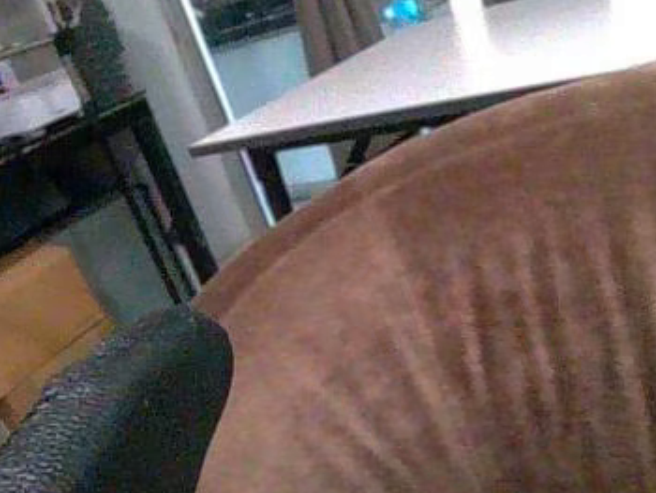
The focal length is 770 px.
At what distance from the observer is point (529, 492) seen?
615mm

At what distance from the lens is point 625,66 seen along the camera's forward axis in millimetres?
687

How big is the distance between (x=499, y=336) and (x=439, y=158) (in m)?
0.16

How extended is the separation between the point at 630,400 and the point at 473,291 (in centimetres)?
15.0

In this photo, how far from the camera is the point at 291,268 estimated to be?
2.097 feet

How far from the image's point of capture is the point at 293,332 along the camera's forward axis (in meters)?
0.61

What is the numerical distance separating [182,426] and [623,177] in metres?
0.55

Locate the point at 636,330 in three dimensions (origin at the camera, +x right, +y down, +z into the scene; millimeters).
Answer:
(235, 64, 560)

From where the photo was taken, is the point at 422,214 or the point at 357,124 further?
the point at 357,124

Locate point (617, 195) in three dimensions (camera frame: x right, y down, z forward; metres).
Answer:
(0.224, -0.040, 0.574)

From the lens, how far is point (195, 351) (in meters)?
0.09

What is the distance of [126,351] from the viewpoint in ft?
0.27

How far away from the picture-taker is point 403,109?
82.8 centimetres

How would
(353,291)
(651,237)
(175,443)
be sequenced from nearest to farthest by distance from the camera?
(175,443)
(651,237)
(353,291)

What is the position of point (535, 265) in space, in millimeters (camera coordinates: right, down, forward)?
(165, 15, 595)

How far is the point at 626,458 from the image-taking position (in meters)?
0.58

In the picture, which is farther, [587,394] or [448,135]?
[448,135]

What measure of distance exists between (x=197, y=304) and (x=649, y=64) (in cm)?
43.2

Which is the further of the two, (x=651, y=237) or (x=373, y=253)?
(x=373, y=253)

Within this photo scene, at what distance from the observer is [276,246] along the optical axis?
666 mm

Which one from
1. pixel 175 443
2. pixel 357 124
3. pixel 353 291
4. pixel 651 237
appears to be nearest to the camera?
pixel 175 443

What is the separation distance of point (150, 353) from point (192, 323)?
1.1 centimetres
